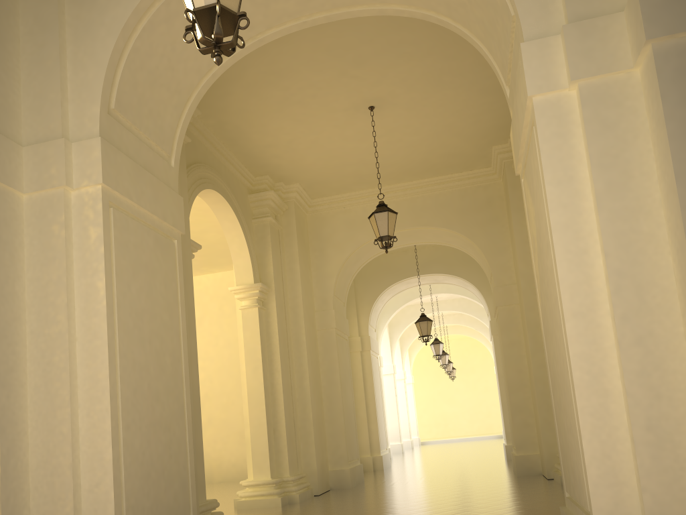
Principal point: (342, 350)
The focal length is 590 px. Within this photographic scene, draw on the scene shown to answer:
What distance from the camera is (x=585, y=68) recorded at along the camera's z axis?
4126 millimetres

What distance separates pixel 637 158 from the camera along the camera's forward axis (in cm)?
402

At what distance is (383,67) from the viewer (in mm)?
8811

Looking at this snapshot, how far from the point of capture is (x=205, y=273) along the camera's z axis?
62.7 feet

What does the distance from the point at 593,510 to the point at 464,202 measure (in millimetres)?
10079

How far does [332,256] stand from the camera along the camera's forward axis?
13.5m

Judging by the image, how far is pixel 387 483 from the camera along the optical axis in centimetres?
1309

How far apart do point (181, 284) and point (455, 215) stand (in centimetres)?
821

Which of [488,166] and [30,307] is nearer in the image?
[30,307]

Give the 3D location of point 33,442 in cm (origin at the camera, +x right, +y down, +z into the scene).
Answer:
(-256, 76, 485)

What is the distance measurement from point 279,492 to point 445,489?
3.09 m

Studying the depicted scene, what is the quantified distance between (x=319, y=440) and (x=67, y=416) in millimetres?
8000

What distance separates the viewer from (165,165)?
247 inches

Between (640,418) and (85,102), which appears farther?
(85,102)

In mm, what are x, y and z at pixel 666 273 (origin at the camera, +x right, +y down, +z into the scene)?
(2147, -517, 3898)

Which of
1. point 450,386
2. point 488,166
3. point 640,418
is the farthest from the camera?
point 450,386

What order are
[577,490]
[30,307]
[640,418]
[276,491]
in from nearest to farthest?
[640,418] < [577,490] < [30,307] < [276,491]

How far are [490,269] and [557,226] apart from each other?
8890mm

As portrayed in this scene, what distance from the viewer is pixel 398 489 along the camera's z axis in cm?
1167

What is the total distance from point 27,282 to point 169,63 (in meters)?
2.64

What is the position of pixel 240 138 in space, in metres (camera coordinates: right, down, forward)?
(-1.84, -3.80, 10.50)

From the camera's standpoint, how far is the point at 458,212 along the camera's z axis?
511 inches

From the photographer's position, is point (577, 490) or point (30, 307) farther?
point (30, 307)
